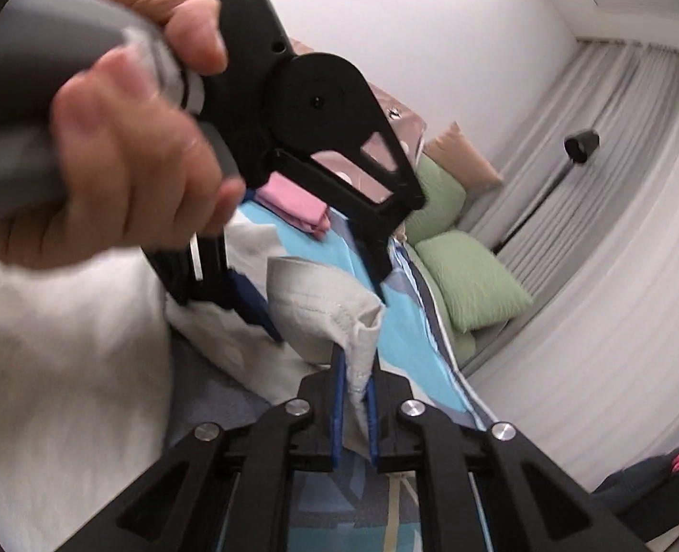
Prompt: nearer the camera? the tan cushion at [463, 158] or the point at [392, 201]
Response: The point at [392, 201].

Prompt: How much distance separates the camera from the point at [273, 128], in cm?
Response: 11 cm.

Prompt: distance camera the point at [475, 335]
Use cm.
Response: 96 cm.

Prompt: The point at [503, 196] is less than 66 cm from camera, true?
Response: Nope.

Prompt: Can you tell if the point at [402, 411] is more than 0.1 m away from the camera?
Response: Nope.

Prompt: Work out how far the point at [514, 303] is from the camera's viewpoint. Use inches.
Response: 33 in.

